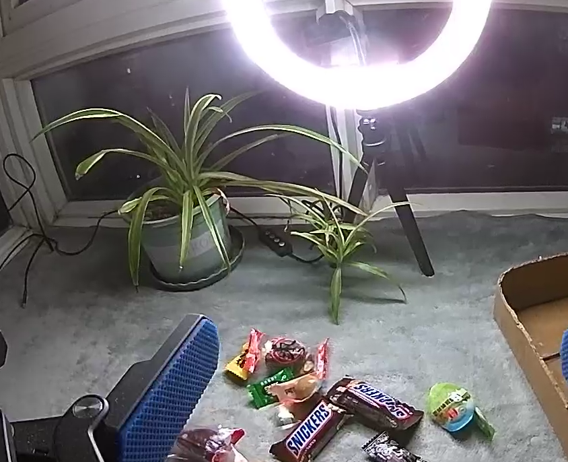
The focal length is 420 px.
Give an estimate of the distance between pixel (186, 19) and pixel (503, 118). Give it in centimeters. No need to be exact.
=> 49 cm
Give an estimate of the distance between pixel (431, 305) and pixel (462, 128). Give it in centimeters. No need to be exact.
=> 27 cm
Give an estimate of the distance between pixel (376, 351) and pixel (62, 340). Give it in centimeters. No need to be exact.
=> 43 cm
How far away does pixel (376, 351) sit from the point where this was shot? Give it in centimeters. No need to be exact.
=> 42 cm
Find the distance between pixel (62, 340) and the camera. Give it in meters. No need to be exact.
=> 0.52 m
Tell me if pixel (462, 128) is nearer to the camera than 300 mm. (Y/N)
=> N
